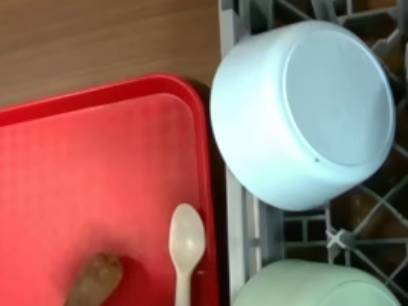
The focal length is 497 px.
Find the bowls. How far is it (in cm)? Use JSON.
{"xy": [303, 112], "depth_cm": 27.0}
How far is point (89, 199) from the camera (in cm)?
45.8
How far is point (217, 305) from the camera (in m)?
0.39
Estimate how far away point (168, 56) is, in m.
0.45
